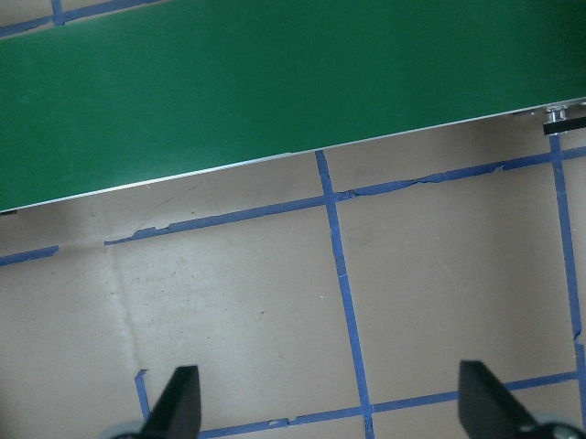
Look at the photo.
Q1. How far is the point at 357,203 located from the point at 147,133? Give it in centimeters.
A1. 22.0 cm

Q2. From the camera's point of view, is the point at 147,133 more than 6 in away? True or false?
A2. true

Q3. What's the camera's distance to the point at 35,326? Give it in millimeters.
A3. 479 mm

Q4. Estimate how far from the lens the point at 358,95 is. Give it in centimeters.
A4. 37.1 cm

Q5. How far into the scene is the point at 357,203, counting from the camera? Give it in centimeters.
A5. 45.2 cm

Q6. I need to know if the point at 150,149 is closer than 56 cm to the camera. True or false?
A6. true

